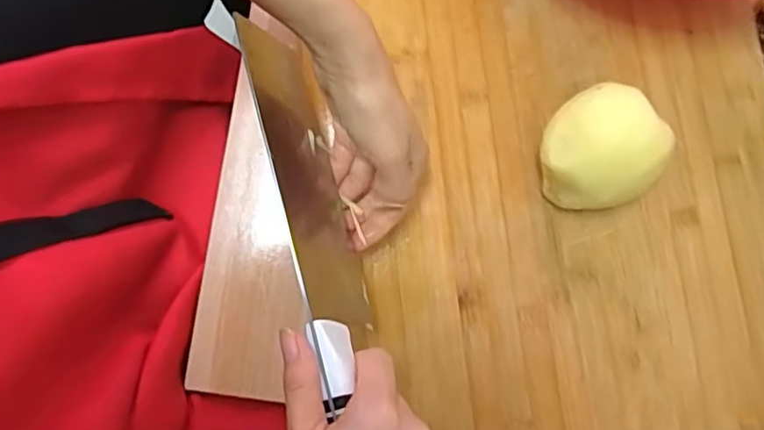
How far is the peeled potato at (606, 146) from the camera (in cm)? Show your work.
Edges: (539, 146), (674, 146)
Real size ≈ 9.0 cm
Size in the image = 674 - 539 = 135 px
Focal length ≈ 610 px
Distance from the camera = focal length × real size / size in the image = 610 × 9.0 / 135 = 40.7 cm
